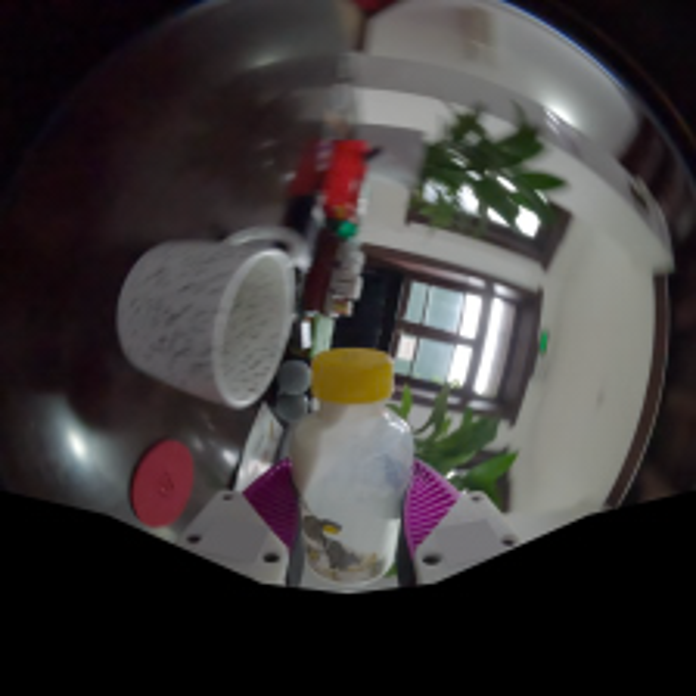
Where along the depth axis is point x=386, y=247, counting from the camera?

approximately 3.15 metres

0.078 metres — is point x=178, y=473 closer than that to the camera? Write 1 for yes and 0 for no.

0

I want to know how far point x=535, y=448 is from the camera.

approximately 2.73 metres

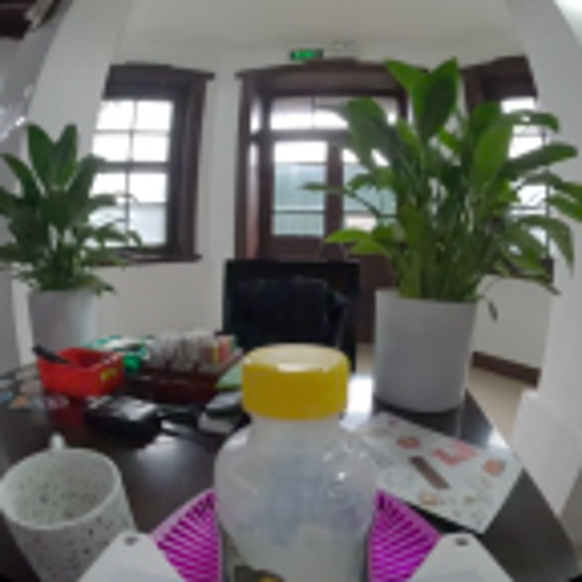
Where along the depth axis is point x=175, y=466, counting from the camera?

approximately 0.31 metres

1 metre — is point x=224, y=163 closer than that to the camera? Write 1 for yes and 0 for no.

0

I want to know how far point x=232, y=220 is from the camera.

approximately 3.34 metres

